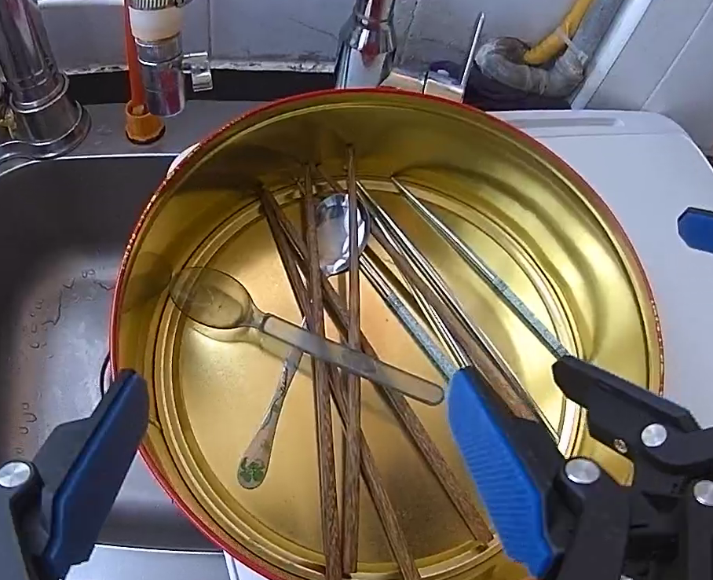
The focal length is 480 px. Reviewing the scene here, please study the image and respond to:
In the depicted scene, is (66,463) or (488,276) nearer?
(66,463)

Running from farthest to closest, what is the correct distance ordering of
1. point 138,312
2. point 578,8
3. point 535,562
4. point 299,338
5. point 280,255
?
point 578,8 > point 280,255 > point 299,338 > point 138,312 > point 535,562

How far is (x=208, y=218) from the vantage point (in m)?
0.279

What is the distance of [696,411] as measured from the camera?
11.93 inches

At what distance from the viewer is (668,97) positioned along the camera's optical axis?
18.48 inches

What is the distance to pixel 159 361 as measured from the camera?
0.249 meters

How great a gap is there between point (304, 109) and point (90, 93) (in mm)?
285

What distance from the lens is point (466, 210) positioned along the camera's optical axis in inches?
13.33

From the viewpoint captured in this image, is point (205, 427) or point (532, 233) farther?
point (532, 233)

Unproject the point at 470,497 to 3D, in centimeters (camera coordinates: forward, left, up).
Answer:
(24.6, -6.6, -11.6)

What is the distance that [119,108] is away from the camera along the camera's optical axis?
0.384 metres

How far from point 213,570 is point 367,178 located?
28.0cm

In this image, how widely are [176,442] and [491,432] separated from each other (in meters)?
0.189

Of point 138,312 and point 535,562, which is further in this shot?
point 138,312

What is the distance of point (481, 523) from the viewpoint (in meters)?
0.238

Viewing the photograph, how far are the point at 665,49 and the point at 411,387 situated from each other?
0.465 meters

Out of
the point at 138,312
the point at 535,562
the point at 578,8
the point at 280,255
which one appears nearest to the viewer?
the point at 535,562

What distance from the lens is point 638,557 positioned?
75 millimetres

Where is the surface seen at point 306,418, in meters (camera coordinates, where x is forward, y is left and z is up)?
(0.253, 0.026, -0.070)

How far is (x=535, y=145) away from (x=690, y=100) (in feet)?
1.349

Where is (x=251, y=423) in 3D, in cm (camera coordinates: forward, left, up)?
(24.6, 5.4, -7.2)

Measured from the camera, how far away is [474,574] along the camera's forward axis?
0.224 metres

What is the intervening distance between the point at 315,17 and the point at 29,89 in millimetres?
273
